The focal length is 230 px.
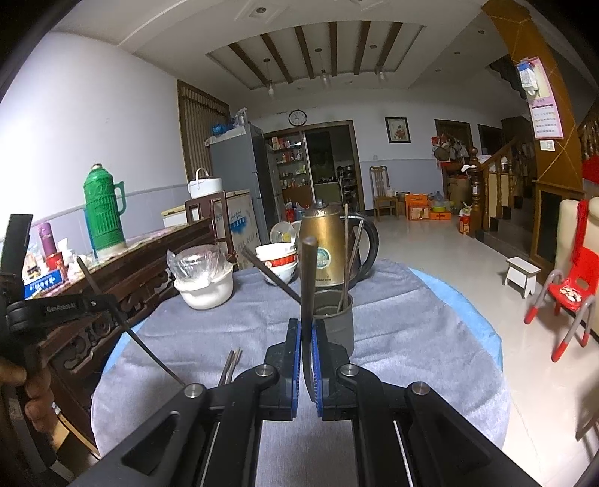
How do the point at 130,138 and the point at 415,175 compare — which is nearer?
the point at 130,138

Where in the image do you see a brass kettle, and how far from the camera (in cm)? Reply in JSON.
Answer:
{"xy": [326, 247], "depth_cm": 54.2}

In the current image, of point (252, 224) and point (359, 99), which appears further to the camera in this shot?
point (359, 99)

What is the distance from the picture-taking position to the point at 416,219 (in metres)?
3.778

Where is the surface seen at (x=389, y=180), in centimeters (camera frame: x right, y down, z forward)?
(177.7, -171.1, 427.8)

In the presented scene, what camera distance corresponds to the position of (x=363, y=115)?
12.670 feet

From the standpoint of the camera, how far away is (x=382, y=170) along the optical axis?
4.180m

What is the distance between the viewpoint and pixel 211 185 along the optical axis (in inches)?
71.88

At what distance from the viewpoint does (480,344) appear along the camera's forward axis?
0.941ft

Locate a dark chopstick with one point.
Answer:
(309, 285)

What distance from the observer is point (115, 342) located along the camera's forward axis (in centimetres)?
45.3

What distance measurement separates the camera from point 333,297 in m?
0.383

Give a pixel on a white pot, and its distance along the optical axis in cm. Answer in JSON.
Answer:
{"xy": [204, 290], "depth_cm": 55.7}

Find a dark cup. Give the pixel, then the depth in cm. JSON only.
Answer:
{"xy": [335, 322], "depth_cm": 32.3}

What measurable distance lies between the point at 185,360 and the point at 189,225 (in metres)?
0.660

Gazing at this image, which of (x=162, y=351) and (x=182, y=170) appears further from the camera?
(x=182, y=170)

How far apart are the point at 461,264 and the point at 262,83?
401.2cm

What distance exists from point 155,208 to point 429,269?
104.03 inches

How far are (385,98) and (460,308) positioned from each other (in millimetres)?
4930

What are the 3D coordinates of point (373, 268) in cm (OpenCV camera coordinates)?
(21.6, 1.4, 68.5)

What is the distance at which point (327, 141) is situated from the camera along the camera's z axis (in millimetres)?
4416
